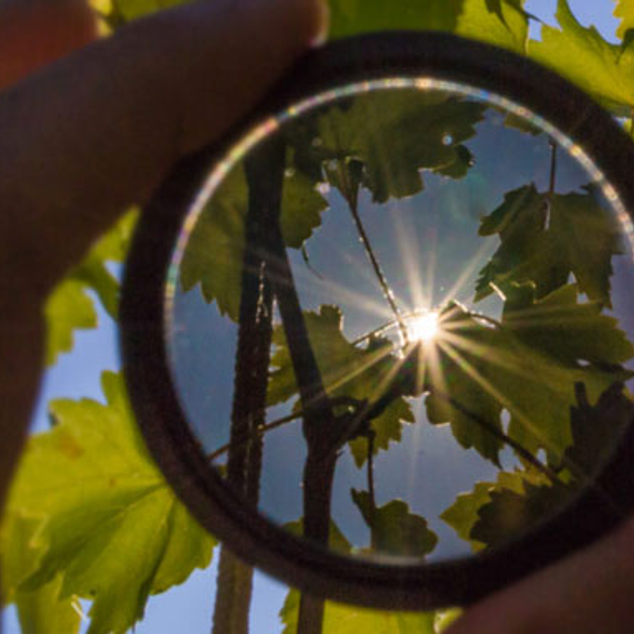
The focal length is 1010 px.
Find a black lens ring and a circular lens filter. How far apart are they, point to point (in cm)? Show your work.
Black lens ring: at (486, 562), depth: about 11.0 cm
Circular lens filter: at (408, 326), depth: about 12.3 cm
Offset in the image plane: about 2.7 cm
Depth offset = 12.3 - 11.0 = 1.3 cm
Total distance = sqrt(offset in the image plane^2 + depth offset^2) = sqrt(2.7^2 + 1.3^2) = 3.0 cm
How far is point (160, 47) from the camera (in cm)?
9.5
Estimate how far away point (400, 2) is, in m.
0.128
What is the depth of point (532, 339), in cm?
13.1
